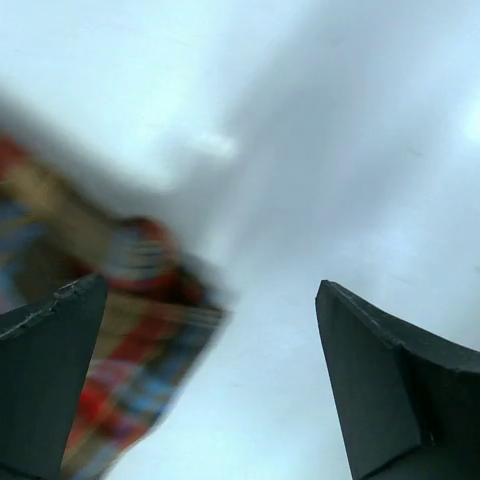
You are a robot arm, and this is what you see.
(1) The cloth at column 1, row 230 — how far ahead of the fingertips along the approach axis (millimetres)? Format: JSON
Solution: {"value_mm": 52}
(2) Exercise: find the lateral displacement from the fingertips to the cloth. Report lengths in millimetres. Format: JSON Positive means left.
Solution: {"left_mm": 112}
